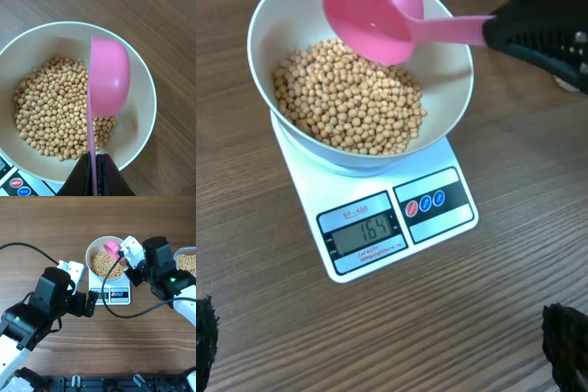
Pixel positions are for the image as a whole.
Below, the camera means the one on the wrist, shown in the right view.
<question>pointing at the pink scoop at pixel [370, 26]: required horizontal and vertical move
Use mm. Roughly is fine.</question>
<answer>13mm to the left; 70mm up</answer>
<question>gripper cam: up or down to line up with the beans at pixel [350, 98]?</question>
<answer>up</answer>
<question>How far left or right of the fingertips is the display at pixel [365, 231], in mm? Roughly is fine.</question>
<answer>20mm to the left</answer>
